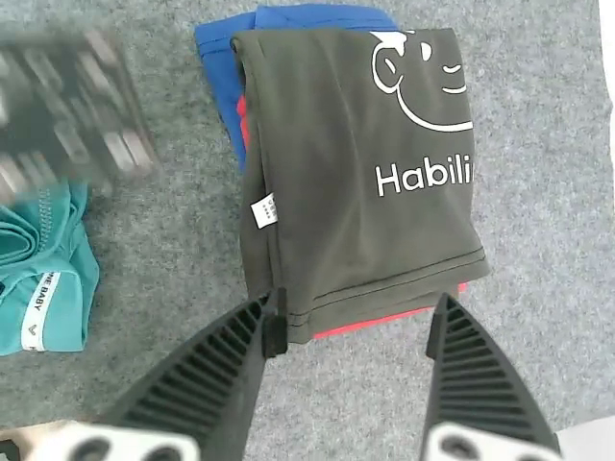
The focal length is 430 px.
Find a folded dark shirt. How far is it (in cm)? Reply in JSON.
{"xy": [365, 153], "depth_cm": 26.3}
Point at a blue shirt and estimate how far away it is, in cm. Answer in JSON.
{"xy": [217, 42], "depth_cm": 28.3}
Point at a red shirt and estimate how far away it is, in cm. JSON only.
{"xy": [359, 327], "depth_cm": 29.9}
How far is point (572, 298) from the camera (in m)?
0.399
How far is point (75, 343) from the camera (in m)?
0.239
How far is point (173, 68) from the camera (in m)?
0.281
